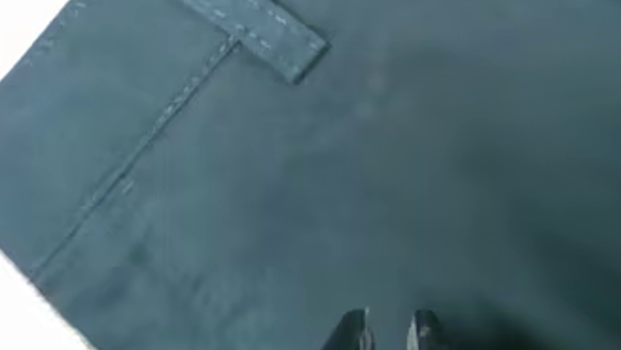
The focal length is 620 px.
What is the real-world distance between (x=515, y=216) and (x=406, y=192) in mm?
29

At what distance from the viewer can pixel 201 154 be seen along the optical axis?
17.0 centimetres

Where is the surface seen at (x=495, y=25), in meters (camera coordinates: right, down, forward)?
(0.051, -0.041, 0.161)

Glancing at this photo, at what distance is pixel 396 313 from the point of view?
0.151 m

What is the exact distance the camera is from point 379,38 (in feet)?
0.536

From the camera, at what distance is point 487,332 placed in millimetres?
150

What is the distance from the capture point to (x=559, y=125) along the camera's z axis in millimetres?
155

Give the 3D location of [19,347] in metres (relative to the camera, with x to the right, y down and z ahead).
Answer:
(-0.077, 0.046, 0.181)

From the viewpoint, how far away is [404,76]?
16.1cm

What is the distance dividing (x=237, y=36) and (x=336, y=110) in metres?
0.035

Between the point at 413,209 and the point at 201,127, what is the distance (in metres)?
0.061

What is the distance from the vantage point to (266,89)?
0.169 metres

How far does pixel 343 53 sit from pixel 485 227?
2.34 inches

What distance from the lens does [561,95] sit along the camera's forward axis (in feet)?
0.511

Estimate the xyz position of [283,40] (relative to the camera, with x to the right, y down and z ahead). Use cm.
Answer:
(-0.7, -3.7, 16.9)

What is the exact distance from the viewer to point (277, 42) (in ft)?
0.555

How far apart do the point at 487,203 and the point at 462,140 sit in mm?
17
